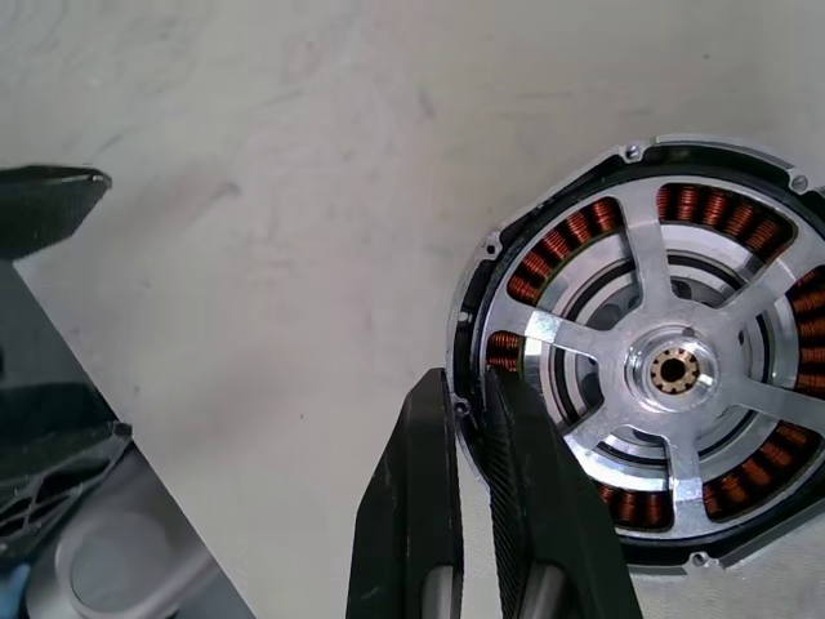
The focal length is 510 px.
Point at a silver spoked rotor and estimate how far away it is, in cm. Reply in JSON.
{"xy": [669, 375], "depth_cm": 9.3}
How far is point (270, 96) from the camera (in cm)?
17.9
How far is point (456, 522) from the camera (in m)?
0.063
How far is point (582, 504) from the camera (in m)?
0.065
